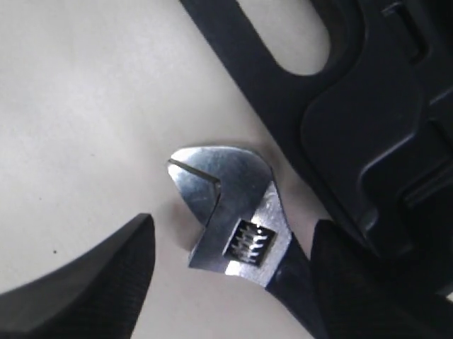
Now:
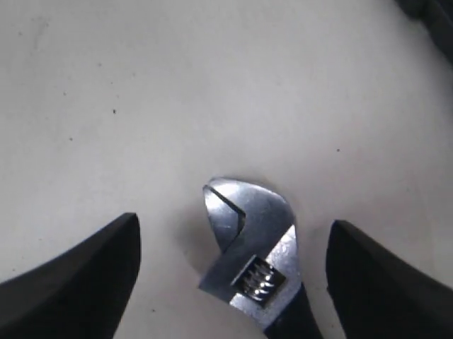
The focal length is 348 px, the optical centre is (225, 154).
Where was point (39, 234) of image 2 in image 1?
out of view
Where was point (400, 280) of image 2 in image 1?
on the gripper
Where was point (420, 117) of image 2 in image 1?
out of view
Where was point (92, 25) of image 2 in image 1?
out of view
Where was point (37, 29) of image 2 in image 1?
out of view
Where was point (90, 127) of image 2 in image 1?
out of view
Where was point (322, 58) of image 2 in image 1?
out of view
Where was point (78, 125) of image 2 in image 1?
out of view
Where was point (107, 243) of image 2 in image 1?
on the gripper
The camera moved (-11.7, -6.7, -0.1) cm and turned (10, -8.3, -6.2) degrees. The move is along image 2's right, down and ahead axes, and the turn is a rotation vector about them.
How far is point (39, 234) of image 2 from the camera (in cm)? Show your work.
Match in image 1: out of view, so can't triangulate
Estimated depth ≈ 16.7 cm
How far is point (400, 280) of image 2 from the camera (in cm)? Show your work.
Match in image 1: it moves with the camera, so can't triangulate
Estimated depth ≈ 8.0 cm
